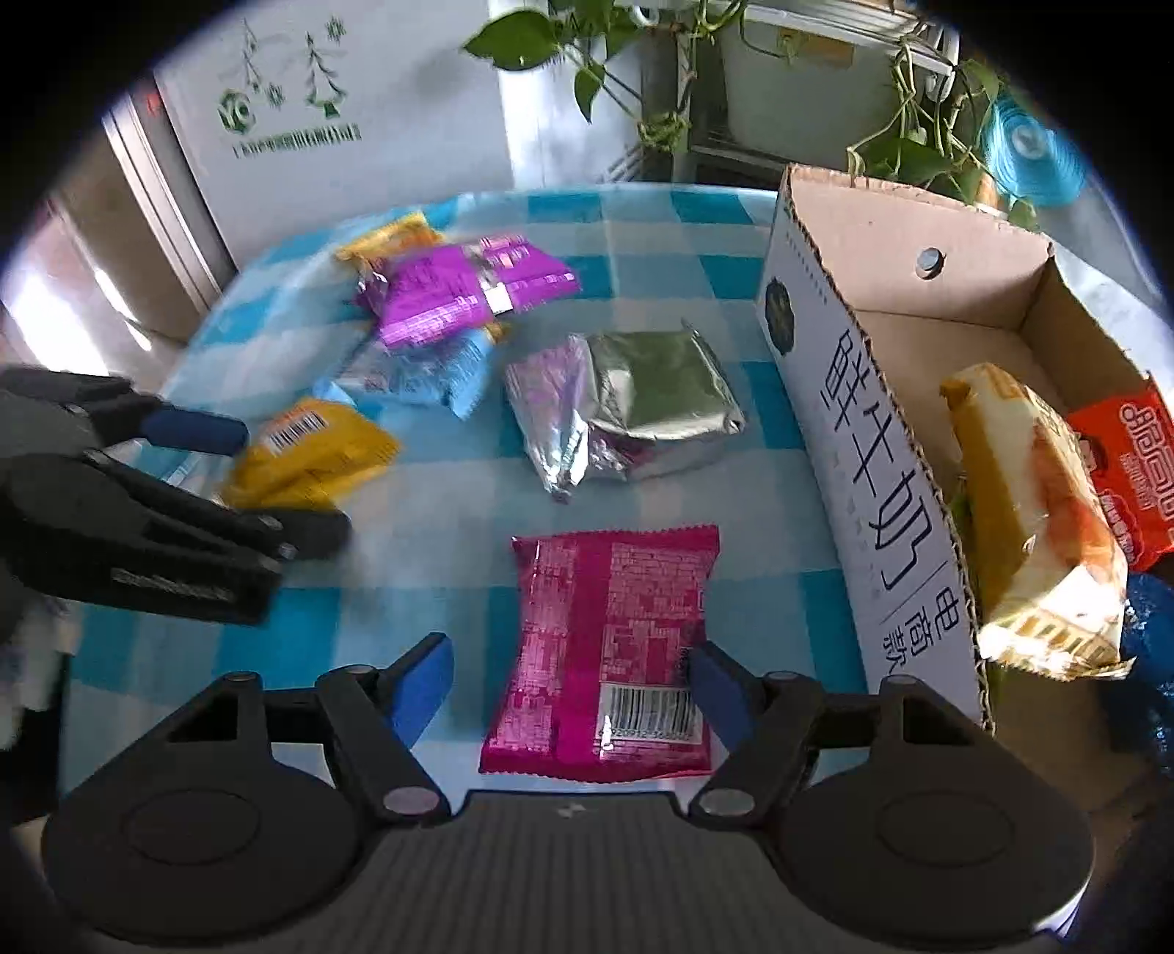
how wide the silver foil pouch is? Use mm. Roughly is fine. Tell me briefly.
Around 81 millimeters, I'd say.
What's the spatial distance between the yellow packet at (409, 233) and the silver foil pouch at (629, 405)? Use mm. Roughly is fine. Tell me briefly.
Close to 225 millimeters.
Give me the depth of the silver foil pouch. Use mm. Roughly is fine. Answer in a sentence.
The camera is 193 millimeters from the silver foil pouch.
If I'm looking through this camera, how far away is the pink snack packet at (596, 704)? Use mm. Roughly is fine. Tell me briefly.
About 151 millimeters.
